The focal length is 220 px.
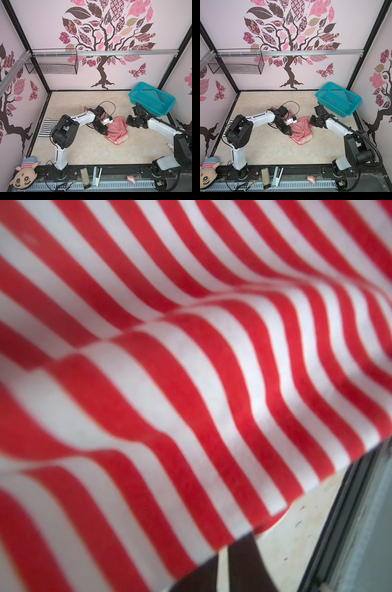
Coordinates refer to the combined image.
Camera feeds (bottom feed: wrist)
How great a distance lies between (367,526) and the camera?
274mm

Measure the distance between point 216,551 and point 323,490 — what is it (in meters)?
0.185

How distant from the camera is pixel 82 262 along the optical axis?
7.7 cm

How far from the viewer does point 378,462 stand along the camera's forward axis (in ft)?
0.857

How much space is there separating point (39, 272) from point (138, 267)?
3.0 centimetres

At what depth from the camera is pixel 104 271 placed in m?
0.079

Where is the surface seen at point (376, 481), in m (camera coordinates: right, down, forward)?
(0.237, 0.105, 0.265)

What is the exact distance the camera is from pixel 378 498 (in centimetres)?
28.0

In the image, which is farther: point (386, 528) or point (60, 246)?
point (386, 528)

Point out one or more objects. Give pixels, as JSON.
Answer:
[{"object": "striped cloth", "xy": [176, 370]}]

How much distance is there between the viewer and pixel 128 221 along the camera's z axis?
79 millimetres

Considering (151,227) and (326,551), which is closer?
(151,227)

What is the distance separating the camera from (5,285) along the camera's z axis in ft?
0.237

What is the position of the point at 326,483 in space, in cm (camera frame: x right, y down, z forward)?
(13.3, 8.2, 21.0)

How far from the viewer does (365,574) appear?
29.9cm

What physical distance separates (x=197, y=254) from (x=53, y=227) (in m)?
0.046

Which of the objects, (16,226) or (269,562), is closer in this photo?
(16,226)

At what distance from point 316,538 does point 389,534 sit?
0.769 feet
